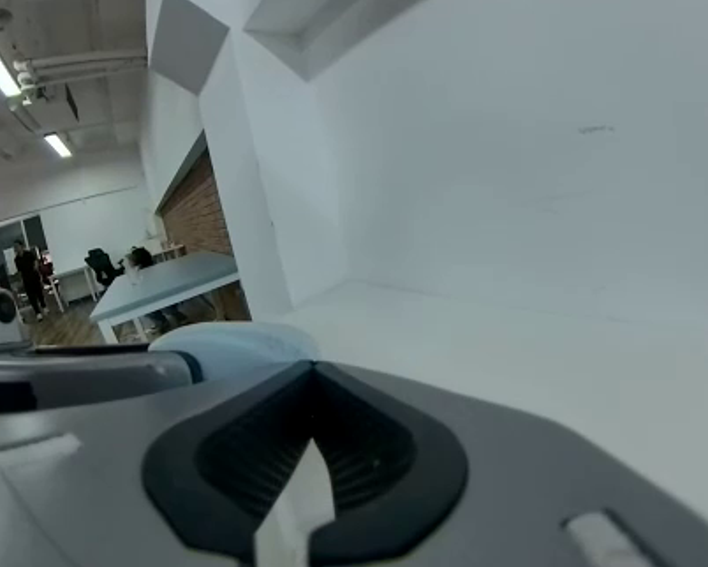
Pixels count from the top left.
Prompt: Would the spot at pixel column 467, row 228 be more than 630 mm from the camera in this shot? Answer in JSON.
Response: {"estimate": false}

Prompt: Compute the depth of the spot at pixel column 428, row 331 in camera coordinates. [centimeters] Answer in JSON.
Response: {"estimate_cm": 45.6}

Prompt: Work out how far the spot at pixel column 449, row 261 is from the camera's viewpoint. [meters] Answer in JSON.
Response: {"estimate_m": 0.510}

